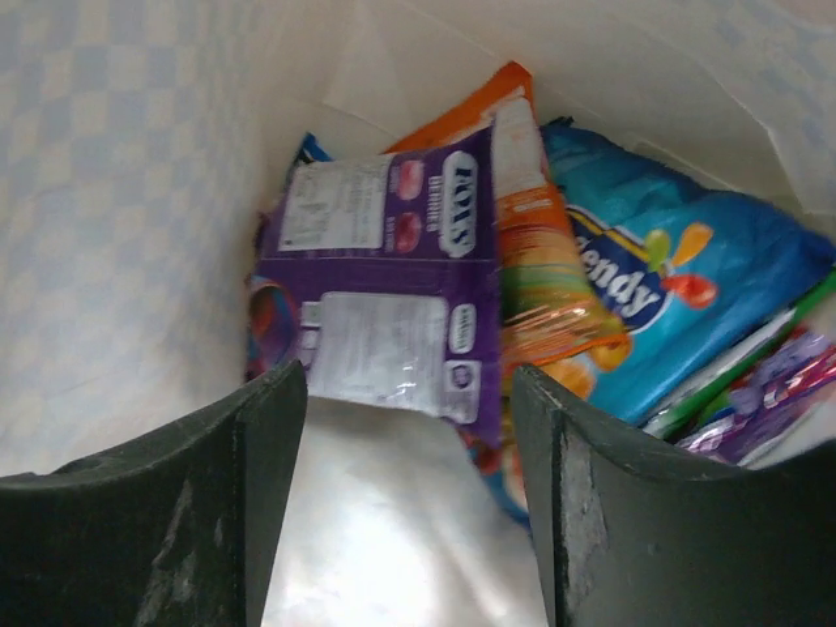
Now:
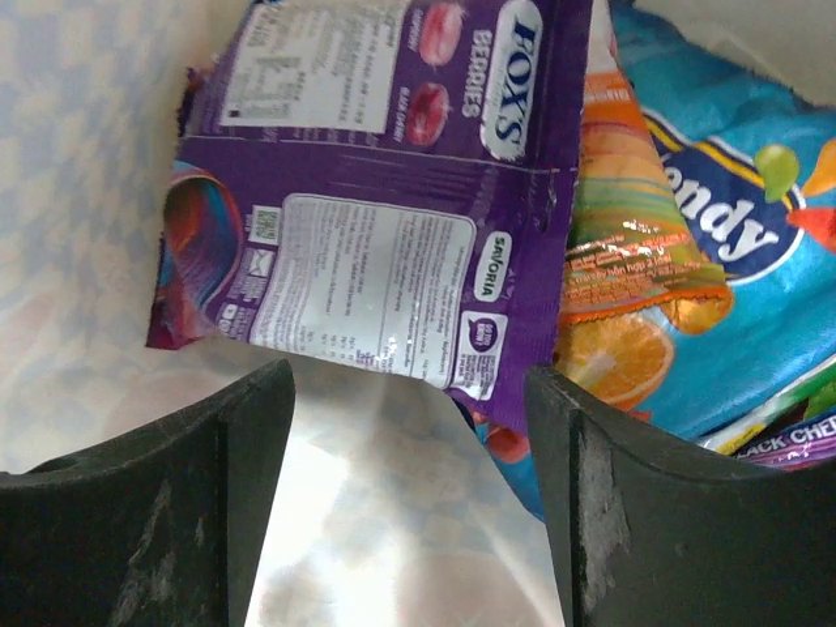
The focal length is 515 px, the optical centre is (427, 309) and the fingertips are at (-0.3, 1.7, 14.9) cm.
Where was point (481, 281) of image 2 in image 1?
[454, 339]
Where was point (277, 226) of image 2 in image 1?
[318, 314]
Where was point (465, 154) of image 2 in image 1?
[432, 257]
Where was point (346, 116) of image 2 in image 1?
[356, 239]
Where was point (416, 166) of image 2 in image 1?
[402, 267]
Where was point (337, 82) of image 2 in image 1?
[349, 217]
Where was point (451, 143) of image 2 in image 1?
[423, 249]
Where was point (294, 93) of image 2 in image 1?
[323, 226]
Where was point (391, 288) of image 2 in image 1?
[394, 349]
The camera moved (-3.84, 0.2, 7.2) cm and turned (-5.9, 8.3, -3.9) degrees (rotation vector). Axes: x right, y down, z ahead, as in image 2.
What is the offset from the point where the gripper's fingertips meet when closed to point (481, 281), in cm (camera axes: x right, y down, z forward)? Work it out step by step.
Same point in image 1: (454, 339)
Lens distortion: small
Corrected for the turn = (454, 339) rotated by (5.9, -8.3, 3.9) degrees = (379, 285)
Disparity in x = 379 - 481 = -102 px
Pixels from centre = 379 - 427 = -48 px
Depth = (focal length * move right - pixels from centre * move ahead) / disparity = (515 * (-3.84) - (-48) * 7.2) / (-102) = (-1977.6 - (-345.6)) / (-102) = -1632 / (-102) = 16.0 cm
Right of the camera = (x - centre x) * depth / focal length = (481 - 427) * 16.0 / 515 = 1.7 cm
Down from the camera = (y - centre y) * depth / focal length = (281 - 309) * 16.0 / 515 = -0.9 cm
Offset = (right, down, depth) - fingertips = (1.7, -0.9, 16.0) - (-0.3, 1.7, 14.9) = (2.0, -2.6, 1.1) cm
Between the fingers? no
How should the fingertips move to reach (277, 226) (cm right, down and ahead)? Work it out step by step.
Same point in image 1: (318, 314)
Lens distortion: small
Corrected for the turn = (318, 314) rotated by (5.9, -8.3, 3.9) degrees = (238, 249)
Disparity in x = 238 - 277 = -39 px
Pixels from centre = 238 - 427 = -189 px
Depth = (focal length * move right - pixels from centre * move ahead) / disparity = (515 * (-3.84) - (-189) * 7.2) / (-39) = (-1977.6 - (-1360.8)) / (-39) = -616.8 / (-39) = 15.8 cm
Right of the camera = (x - centre x) * depth / focal length = (277 - 427) * 15.8 / 515 = -4.6 cm
Down from the camera = (y - centre y) * depth / focal length = (226 - 309) * 15.8 / 515 = -2.5 cm
Offset = (right, down, depth) - fingertips = (-4.6, -2.5, 15.8) - (-0.3, 1.7, 14.9) = (-4.3, -4.2, 0.9) cm
Between the fingers? no
